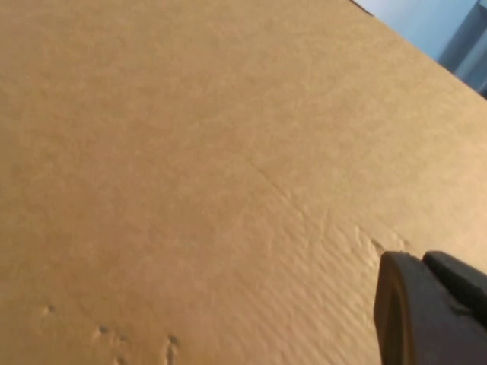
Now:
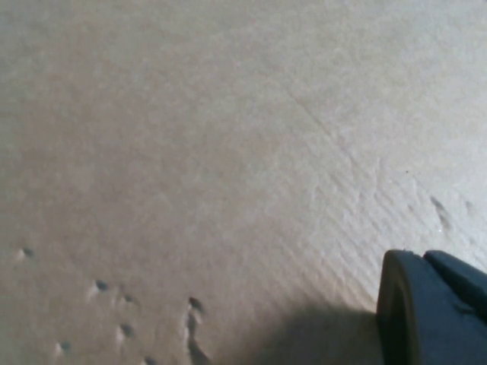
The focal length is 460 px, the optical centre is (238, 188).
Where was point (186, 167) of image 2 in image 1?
[167, 234]
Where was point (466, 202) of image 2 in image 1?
[404, 241]
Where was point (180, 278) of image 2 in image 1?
[162, 320]
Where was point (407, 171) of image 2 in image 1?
[351, 220]
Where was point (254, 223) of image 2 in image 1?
[221, 273]
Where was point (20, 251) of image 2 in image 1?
[45, 307]
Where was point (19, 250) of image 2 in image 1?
[45, 307]
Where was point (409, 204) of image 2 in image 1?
[352, 247]
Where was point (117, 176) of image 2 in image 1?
[114, 245]
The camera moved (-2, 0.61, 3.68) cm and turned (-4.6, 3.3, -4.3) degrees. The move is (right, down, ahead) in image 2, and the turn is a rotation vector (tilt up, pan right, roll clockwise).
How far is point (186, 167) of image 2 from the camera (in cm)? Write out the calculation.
In image 1: (167, 234)
Lens distortion: small
Corrected for the turn = (167, 234) rotated by (4.6, -3.3, 4.3) degrees = (138, 191)
Parallax in x = 138 - 186 = -48 px
Pixels from centre = 138 - 238 = -100 px
Depth = (focal length · move right - pixels from centre · move ahead) / parallax = (460 · (-2) - (-100) · 3.68) / (-48) = (-920 - (-368)) / (-48) = -552 / (-48) = 11.5 cm
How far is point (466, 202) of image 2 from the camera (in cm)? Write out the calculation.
In image 1: (404, 241)
Lens distortion: small
Corrected for the turn = (404, 241) rotated by (4.6, -3.3, 4.3) degrees = (371, 214)
Parallax in x = 371 - 466 = -95 px
Pixels from centre = 371 - 238 = 133 px
Depth = (focal length · move right - pixels from centre · move ahead) / parallax = (460 · (-2) - 133 · 3.68) / (-95) = (-920 - 489.44) / (-95) = -1409.44 / (-95) = 14.8 cm
